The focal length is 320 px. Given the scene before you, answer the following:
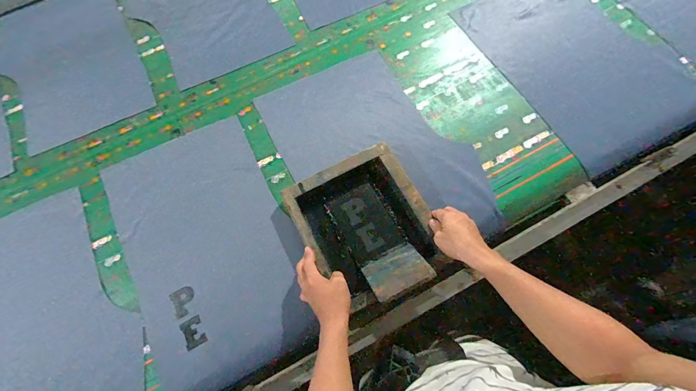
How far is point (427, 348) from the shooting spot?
1.866 feet

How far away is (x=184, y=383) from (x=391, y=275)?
420mm

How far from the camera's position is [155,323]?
0.618m

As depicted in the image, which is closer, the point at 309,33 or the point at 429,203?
the point at 429,203

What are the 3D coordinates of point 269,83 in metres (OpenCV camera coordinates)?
(-0.200, -0.285, 0.806)

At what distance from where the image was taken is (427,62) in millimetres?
799

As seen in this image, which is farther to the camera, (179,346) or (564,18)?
(564,18)

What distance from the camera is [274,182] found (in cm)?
70.4

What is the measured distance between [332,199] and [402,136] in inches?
8.89

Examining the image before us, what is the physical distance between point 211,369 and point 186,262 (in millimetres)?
216

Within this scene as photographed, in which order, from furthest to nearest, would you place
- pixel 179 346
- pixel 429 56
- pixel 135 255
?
1. pixel 429 56
2. pixel 135 255
3. pixel 179 346

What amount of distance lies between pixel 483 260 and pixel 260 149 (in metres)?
0.527

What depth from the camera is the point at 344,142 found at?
0.749m

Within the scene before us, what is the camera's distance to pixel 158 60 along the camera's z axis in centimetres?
85.7

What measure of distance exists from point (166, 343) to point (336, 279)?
0.362 meters

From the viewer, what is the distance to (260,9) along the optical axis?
3.000 ft

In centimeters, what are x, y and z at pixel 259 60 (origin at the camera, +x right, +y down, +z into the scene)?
(-23.4, -35.9, 84.2)

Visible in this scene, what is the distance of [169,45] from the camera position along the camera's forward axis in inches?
34.45

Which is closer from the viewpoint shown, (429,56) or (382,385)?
(382,385)

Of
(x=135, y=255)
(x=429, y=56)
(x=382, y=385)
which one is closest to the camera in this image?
(x=382, y=385)

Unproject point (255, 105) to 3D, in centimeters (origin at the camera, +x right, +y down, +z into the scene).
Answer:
(-22.9, -22.2, 78.3)

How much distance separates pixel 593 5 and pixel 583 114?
13.04 inches

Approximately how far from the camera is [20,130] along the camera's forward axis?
0.797 meters
